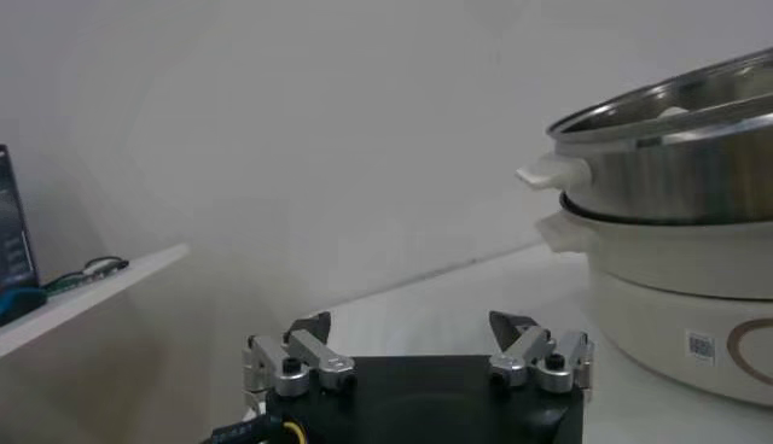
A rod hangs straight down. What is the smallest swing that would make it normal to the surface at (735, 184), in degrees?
90
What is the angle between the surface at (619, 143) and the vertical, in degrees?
0
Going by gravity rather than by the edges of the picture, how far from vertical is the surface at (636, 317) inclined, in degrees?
2
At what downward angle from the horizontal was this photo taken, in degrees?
12
